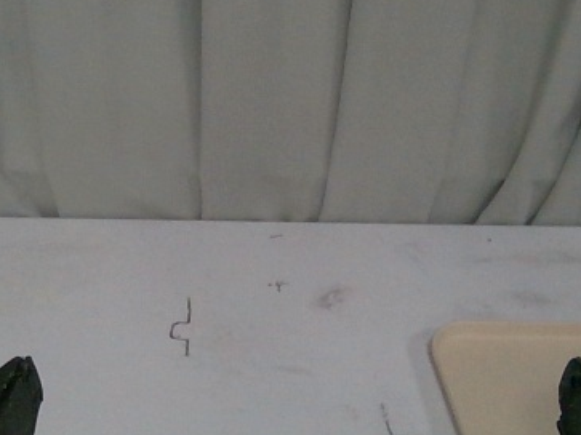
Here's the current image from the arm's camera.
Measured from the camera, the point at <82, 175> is 59.0 cm away.
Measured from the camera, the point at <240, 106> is 55.3 cm away.
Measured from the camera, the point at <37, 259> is 56.3 cm away.
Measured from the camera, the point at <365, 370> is 47.7 cm away.
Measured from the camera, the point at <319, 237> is 63.1 cm away.
